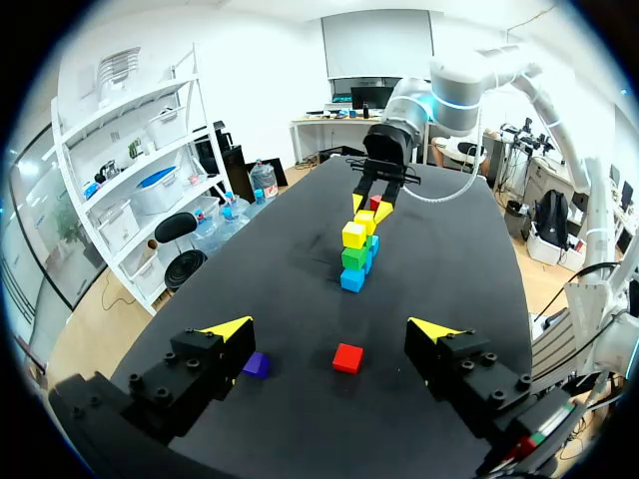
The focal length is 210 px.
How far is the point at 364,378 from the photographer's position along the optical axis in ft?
0.753

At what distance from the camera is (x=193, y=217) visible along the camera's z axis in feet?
3.432

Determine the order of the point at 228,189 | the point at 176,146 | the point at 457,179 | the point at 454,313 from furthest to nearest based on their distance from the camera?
the point at 228,189
the point at 176,146
the point at 457,179
the point at 454,313

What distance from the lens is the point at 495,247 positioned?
0.375 meters

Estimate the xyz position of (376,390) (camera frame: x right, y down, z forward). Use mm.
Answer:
(60, 186, 214)

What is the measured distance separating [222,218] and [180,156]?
3.082 ft

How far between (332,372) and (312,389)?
3.7cm

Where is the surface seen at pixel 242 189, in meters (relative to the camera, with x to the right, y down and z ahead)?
(-0.854, -0.536, 1.888)

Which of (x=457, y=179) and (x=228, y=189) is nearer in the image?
(x=457, y=179)

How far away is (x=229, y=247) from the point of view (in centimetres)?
46.4

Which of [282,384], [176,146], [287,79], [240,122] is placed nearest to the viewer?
[282,384]

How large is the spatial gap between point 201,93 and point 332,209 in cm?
147.0

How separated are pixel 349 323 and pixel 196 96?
7.779 feet

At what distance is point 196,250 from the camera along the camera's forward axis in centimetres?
108.9

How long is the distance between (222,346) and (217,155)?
5.697ft

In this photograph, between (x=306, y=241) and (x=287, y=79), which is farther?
(x=287, y=79)

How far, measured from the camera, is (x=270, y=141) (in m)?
2.506

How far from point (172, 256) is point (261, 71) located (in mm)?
2386

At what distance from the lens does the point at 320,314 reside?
1.034 ft

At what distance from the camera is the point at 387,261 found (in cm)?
38.8

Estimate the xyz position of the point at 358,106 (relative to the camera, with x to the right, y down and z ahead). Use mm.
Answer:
(425, -1979, 2538)

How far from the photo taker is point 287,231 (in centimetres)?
49.4

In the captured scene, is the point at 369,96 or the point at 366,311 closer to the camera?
the point at 366,311
